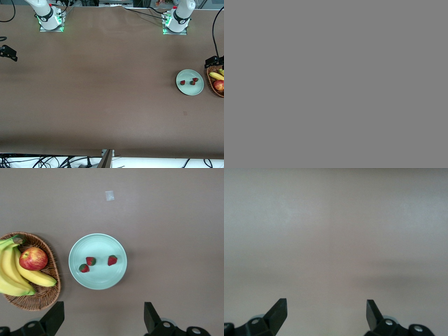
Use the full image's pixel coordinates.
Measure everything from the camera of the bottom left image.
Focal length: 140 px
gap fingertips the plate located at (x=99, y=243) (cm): 32.4
